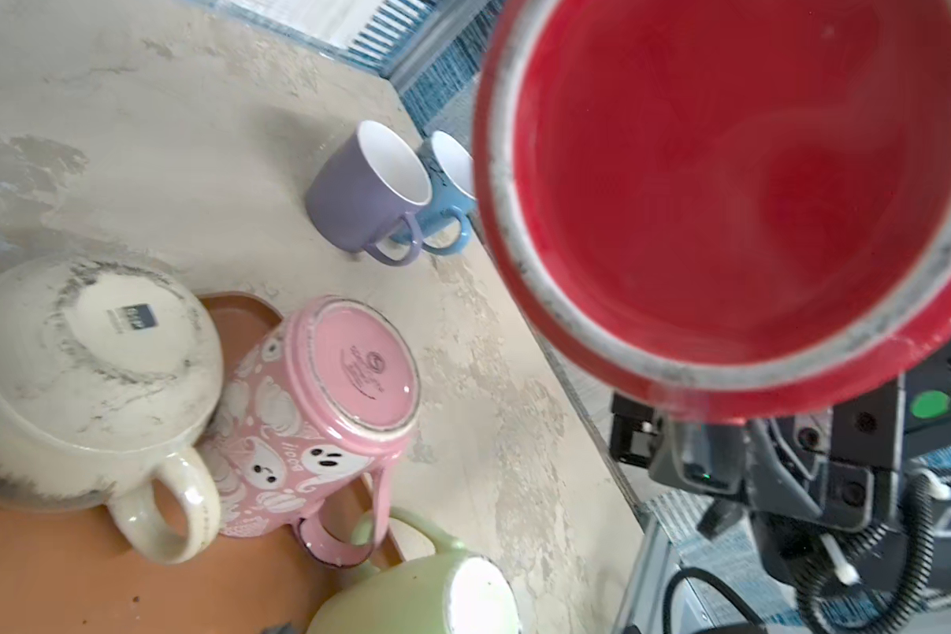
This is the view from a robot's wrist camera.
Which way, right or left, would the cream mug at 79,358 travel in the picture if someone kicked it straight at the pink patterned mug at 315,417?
Right
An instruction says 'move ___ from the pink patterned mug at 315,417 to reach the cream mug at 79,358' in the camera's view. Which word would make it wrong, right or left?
Right
